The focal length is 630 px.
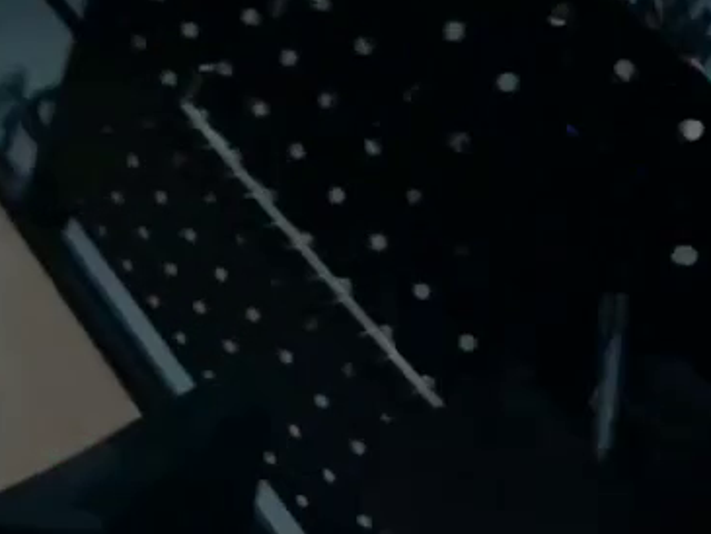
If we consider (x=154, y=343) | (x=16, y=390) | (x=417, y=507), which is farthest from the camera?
(x=154, y=343)

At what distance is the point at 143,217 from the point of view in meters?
0.421

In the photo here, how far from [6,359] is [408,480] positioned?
26.4 centimetres

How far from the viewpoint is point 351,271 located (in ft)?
1.080

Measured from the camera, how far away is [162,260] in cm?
41.9

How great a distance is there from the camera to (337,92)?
0.311m

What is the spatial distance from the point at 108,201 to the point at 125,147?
4.5 centimetres

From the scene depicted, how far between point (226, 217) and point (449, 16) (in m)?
0.174

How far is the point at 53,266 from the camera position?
462mm

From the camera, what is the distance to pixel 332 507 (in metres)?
0.375

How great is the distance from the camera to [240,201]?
1.199ft

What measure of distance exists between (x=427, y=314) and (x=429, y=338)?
1.2 cm

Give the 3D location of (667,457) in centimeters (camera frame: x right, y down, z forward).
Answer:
(4.4, 2.7, 8.7)

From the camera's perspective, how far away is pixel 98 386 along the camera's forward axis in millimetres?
426

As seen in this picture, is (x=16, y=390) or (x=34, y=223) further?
(x=34, y=223)

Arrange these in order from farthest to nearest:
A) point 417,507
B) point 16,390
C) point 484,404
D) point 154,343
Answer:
1. point 154,343
2. point 16,390
3. point 417,507
4. point 484,404

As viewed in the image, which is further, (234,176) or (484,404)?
(234,176)

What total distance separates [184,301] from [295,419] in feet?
0.358

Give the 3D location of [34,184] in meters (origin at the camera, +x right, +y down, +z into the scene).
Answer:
(-0.240, -0.062, 0.481)

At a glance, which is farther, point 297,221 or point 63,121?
point 63,121

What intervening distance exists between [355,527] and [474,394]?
124 mm

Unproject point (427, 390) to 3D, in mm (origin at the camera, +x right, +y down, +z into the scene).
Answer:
(37, 62, 316)

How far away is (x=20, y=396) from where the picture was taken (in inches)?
15.54
